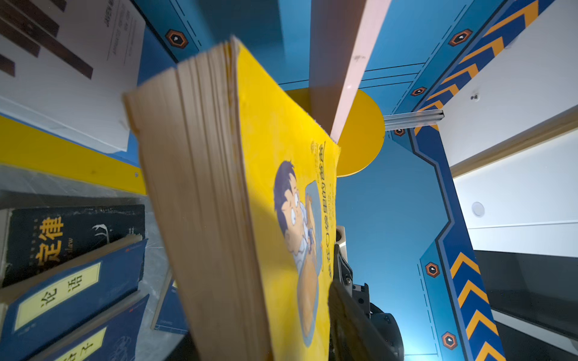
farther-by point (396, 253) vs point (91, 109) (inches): 21.1
